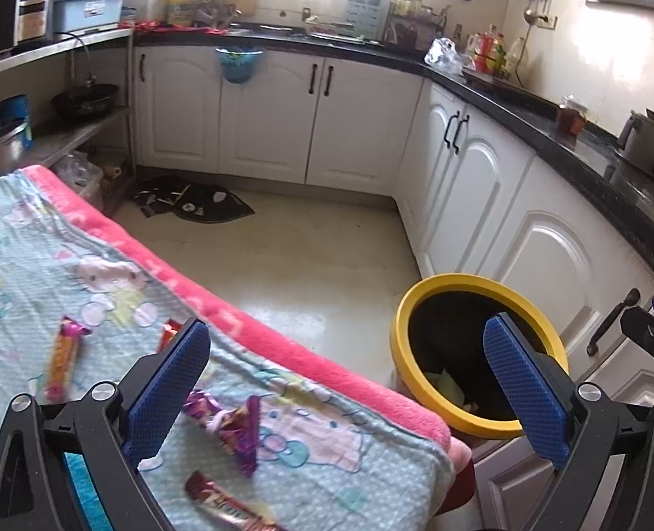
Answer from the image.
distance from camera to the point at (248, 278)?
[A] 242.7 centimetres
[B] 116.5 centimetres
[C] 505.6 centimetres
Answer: [B]
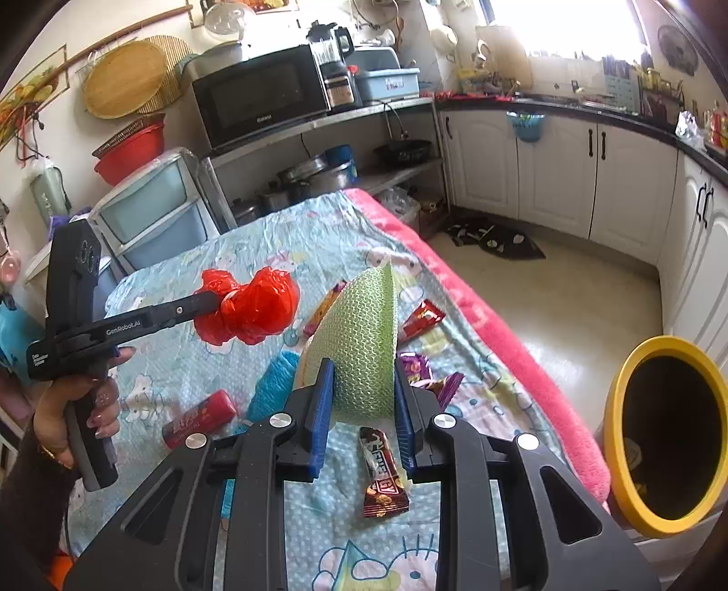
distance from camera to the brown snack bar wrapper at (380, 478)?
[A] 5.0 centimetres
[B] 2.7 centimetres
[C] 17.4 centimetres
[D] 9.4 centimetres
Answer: [C]
